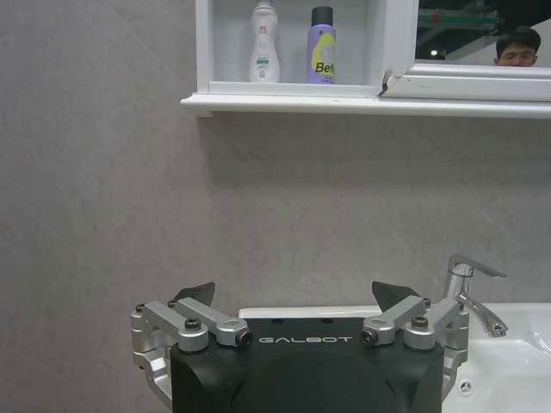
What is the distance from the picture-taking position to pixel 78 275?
2.067 ft

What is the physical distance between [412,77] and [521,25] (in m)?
0.222

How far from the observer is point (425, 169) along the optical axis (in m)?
0.643

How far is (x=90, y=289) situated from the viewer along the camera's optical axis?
637 mm

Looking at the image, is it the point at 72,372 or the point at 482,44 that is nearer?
the point at 482,44

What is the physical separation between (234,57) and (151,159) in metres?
0.232

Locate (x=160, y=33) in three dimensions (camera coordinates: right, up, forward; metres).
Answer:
(-0.198, 0.302, 0.570)

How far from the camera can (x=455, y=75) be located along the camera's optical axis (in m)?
0.507

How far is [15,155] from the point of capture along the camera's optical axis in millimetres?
585

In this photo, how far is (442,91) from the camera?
0.510 meters

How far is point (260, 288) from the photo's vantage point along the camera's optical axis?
661 millimetres

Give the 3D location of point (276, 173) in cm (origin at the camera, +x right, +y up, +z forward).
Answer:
(-0.1, 7.0, 62.5)

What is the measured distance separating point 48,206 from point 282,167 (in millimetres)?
427

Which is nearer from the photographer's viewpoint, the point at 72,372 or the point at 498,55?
the point at 498,55

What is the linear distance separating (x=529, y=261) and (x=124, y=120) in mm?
831

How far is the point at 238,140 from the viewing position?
610 mm

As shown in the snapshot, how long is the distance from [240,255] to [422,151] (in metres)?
0.394

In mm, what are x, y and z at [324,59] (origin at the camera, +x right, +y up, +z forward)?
(72, 235, 524)

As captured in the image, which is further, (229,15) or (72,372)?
(72,372)

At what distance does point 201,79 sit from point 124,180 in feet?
0.888

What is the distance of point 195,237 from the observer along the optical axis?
2.083 ft
